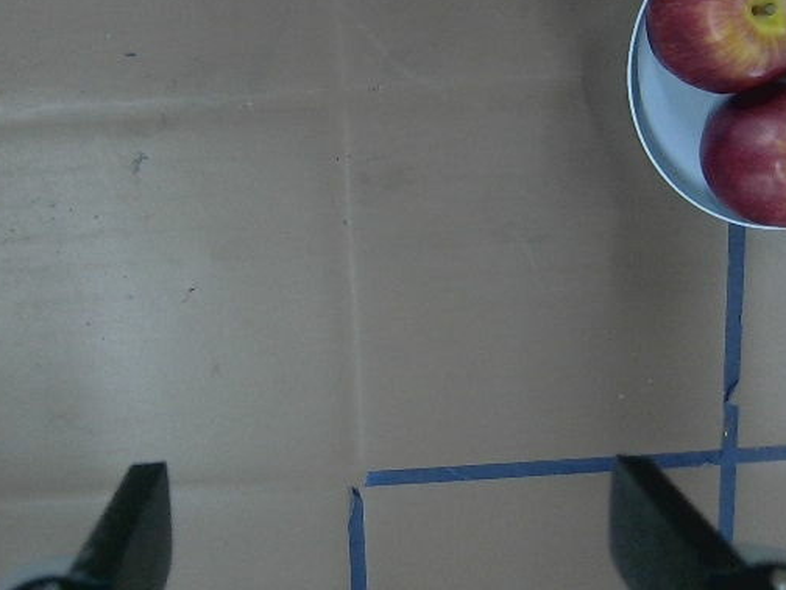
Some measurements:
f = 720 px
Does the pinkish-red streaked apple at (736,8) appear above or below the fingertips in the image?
Above.
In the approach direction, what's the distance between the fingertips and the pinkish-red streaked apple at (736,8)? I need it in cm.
Approx. 19.2cm.
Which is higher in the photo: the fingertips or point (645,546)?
The fingertips.
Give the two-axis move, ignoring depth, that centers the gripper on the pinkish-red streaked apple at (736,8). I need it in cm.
17.8cm right, 13.9cm up.
